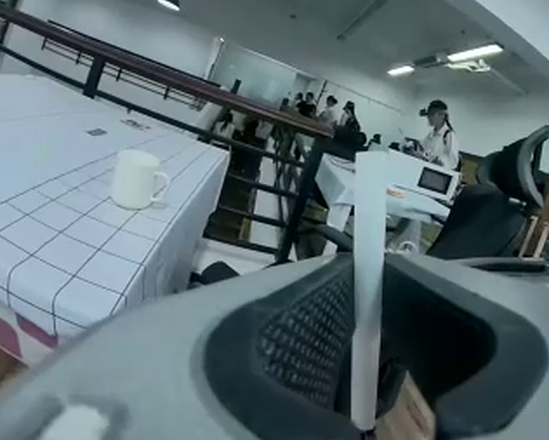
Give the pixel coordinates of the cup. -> <136, 181>
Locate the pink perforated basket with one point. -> not in this picture
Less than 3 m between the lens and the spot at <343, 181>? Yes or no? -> yes
